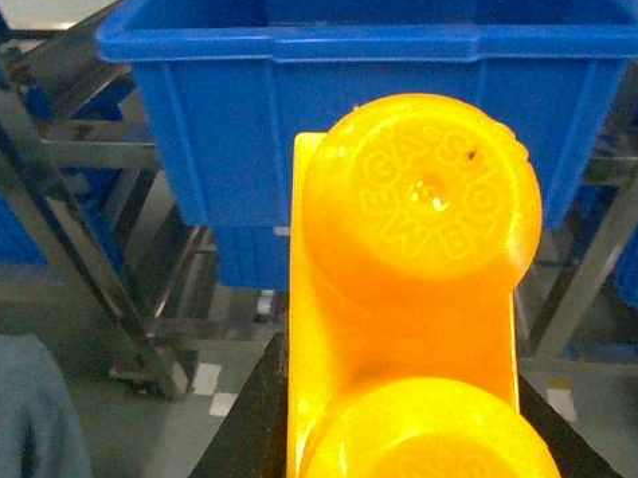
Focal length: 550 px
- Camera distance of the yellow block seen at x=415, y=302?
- 6.3 centimeters
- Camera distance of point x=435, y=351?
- 7.3 centimeters
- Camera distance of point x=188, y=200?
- 44.7 centimeters
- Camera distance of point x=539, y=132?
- 38.3 centimeters
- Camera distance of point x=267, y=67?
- 34.6 centimeters
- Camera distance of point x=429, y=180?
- 6.1 centimeters
